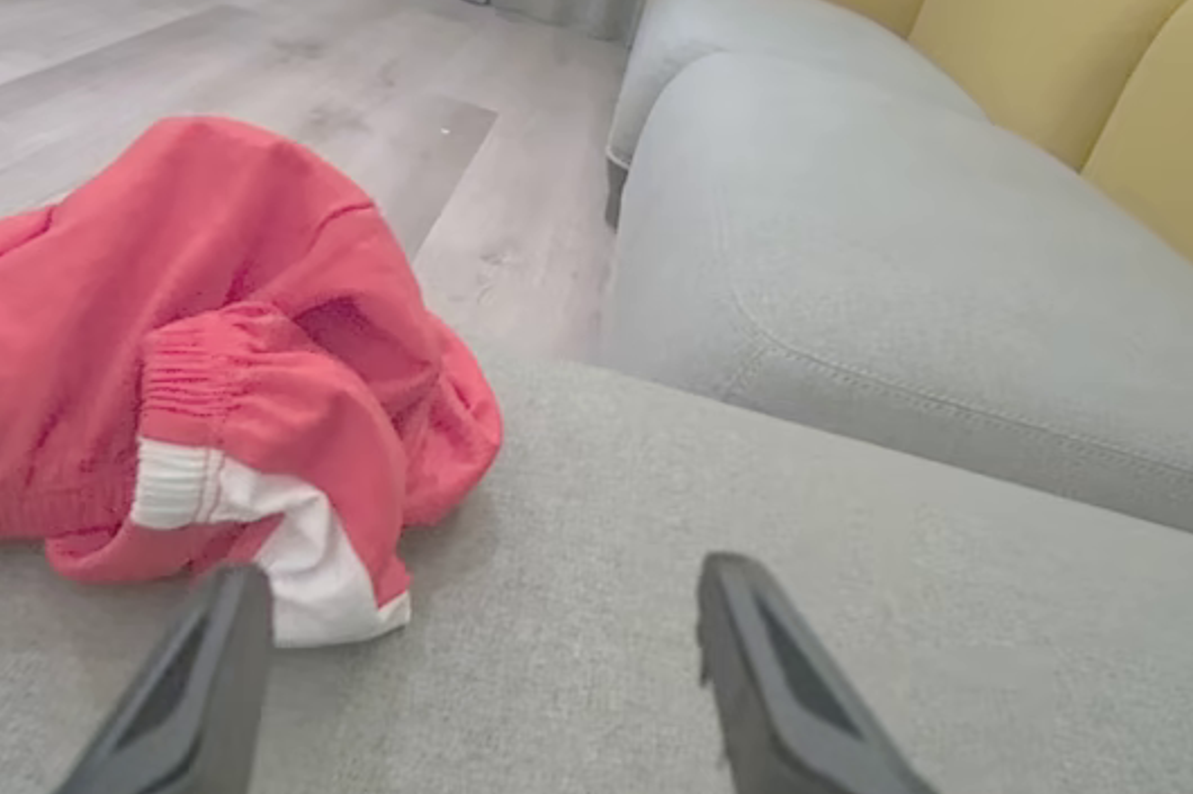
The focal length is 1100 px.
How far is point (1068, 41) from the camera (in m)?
1.691
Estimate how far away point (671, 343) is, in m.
0.769
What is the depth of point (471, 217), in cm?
178.4
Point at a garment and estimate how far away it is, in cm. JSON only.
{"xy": [163, 385], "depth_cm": 22.0}
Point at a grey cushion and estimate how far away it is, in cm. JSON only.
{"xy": [883, 284], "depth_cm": 73.6}
